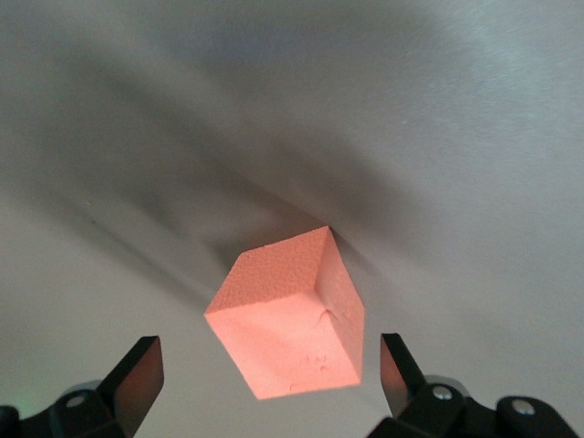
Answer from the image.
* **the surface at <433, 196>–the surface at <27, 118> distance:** 10 in
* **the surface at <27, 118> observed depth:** 9 in
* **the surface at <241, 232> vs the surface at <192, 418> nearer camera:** the surface at <241, 232>
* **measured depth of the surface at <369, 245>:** 9 in
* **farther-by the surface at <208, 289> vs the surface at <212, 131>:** 2 in
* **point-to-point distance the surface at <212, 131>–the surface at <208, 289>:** 4 in
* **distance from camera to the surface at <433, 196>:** 8 in
